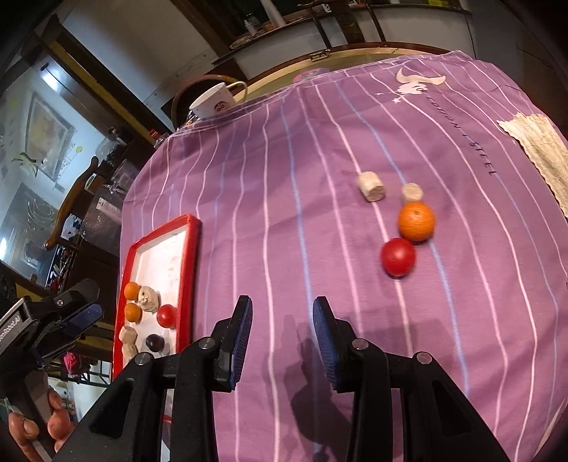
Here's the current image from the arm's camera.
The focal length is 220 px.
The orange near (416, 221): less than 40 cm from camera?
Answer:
Yes.
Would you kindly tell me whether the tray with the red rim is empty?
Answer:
No, there are several small items in the tray.
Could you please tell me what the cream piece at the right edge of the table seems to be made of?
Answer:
Knitted or woven yarn
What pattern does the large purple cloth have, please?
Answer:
It has long stripes in lighter pink and bluish tones.
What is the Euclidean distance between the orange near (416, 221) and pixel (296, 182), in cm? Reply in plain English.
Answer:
Straight line: 15.9 cm.
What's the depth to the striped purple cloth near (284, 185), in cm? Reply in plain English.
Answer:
27.8 cm from the camera.
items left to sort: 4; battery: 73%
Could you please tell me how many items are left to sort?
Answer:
There are 4 items left to sort.
